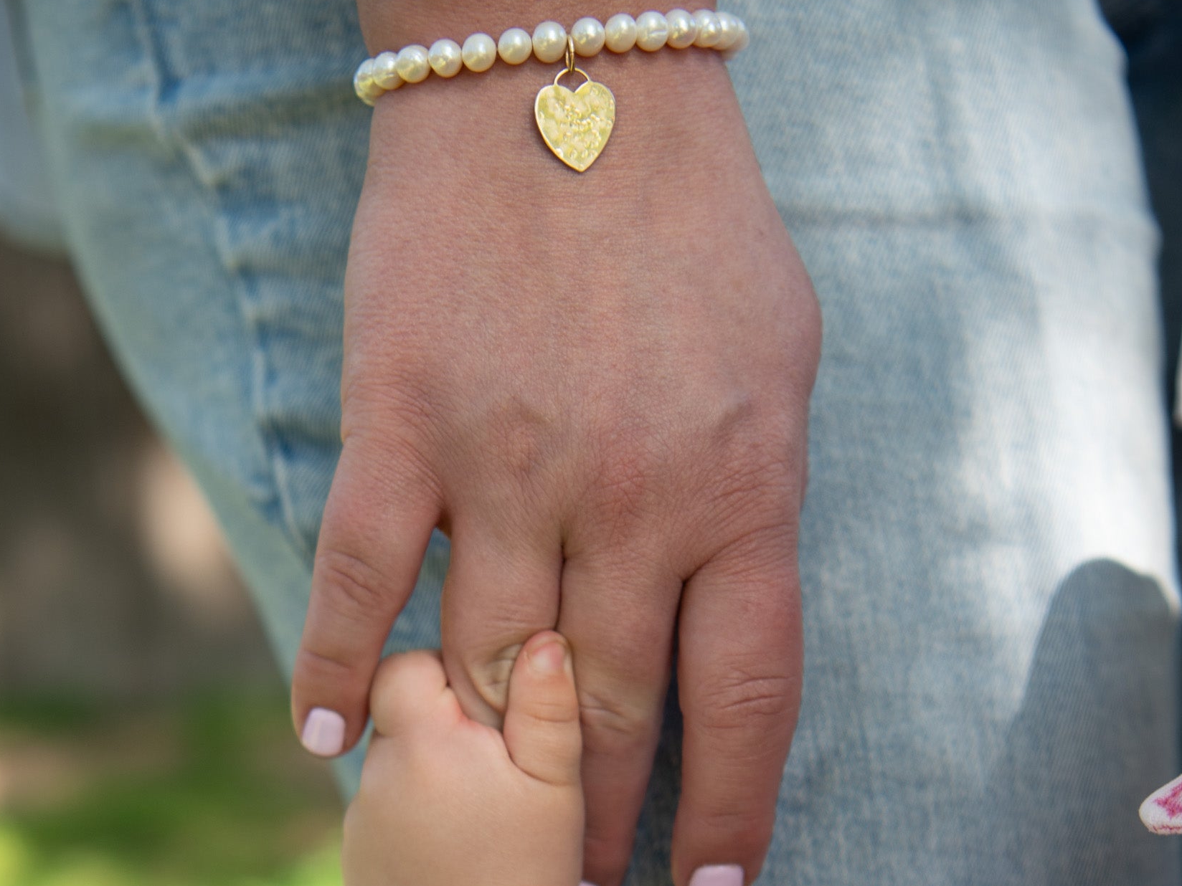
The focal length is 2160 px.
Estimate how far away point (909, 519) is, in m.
0.39
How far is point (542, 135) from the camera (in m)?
0.35
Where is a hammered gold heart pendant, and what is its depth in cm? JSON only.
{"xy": [578, 122], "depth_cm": 34.7}
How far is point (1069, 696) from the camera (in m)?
0.40
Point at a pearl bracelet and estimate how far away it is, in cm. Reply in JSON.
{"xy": [554, 44], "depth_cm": 34.6}
